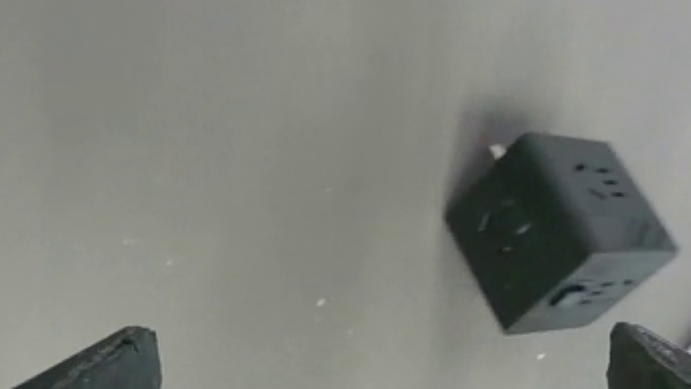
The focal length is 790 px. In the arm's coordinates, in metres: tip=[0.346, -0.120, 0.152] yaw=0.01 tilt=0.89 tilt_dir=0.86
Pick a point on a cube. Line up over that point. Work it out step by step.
Cube: at (556, 229)
Where the gripper would land: (116, 221)
Gap right in the image ≈ 0.143 m
Gap up in the image ≈ -0.013 m
Image right, in the arm's axes = (cos(yaw), sin(yaw)) = (cos(0.01), sin(0.01)) = (1.000, 0.010)
Image up, in the arm's axes = (-sin(yaw), cos(yaw)) = (-0.010, 1.000)
Move = gap right × image right + gap up × image up = 0.143 × (1.000, 0.010) + (-0.013) × (-0.010, 1.000) = (0.143, -0.012) m
Goal = tip + move = (0.346, -0.120) + (0.143, -0.012) = (0.489, -0.132) m
Distance to move = √(0.143² + (-0.012)²) = 0.144 m
Lined up before the move (within 0.02 m)? 0.144 ≥ 0.02, so no
